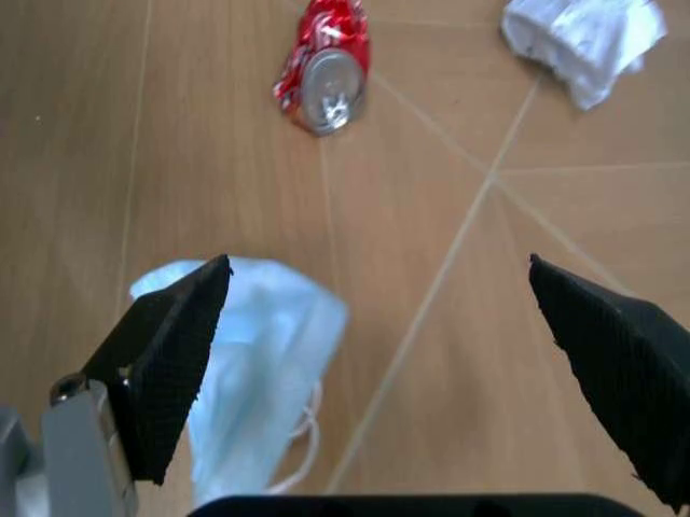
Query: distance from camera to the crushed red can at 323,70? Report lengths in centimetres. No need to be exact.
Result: It's roughly 26 cm from the lens.
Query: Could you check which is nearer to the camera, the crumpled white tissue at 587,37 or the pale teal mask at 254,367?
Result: Pretty sure it's the pale teal mask.
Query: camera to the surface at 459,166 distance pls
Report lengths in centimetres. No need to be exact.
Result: Roughly 30 cm.
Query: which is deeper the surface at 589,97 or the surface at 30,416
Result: the surface at 589,97
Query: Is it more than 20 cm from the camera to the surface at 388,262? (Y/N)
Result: Y
